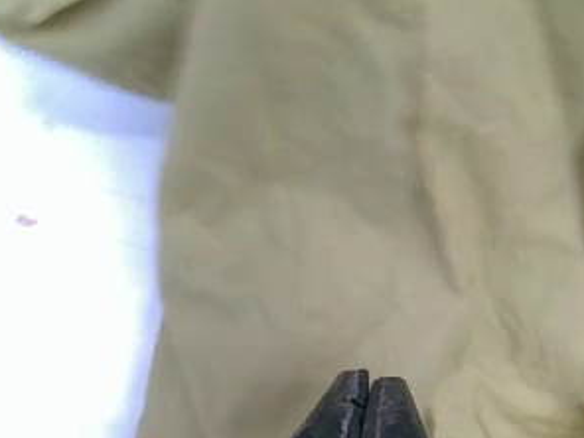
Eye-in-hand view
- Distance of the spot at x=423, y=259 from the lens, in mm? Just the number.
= 168
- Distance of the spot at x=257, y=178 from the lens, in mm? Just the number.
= 172
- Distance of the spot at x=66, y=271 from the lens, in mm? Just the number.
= 245
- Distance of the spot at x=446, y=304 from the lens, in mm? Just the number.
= 171
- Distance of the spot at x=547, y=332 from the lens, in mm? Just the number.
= 174
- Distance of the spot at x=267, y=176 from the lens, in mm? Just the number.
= 171
